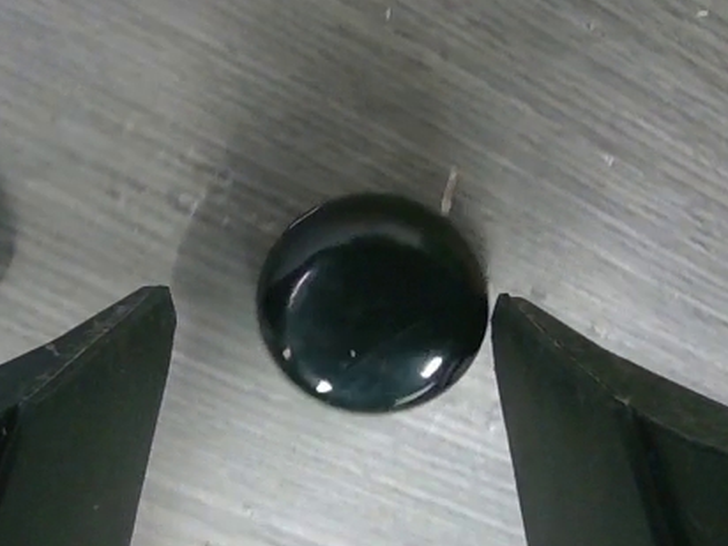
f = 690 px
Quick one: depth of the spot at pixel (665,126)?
The depth is 14.9 cm.
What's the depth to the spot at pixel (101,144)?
Roughly 14.2 cm.
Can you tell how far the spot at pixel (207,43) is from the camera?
About 13.5 cm.
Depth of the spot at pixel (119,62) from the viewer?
Depth: 13.5 cm.
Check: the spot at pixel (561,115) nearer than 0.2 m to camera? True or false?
true
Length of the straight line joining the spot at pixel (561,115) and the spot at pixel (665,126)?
2.3 cm or so.
